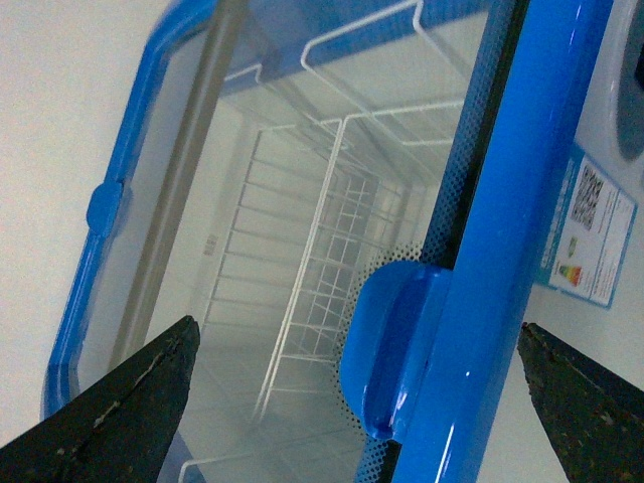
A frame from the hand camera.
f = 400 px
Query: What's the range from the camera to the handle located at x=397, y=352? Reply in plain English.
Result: The distance from the camera to the handle located at x=397, y=352 is 17.3 cm.
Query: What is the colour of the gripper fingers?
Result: The gripper fingers are black.
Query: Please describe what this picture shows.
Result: The picture shows an open, pale appliance-like compartment with blue trim and a white wire rack inside, with two dark gripper fingers in the foreground.
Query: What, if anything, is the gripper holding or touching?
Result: No clear contact; a blue edge lies between its fingers.
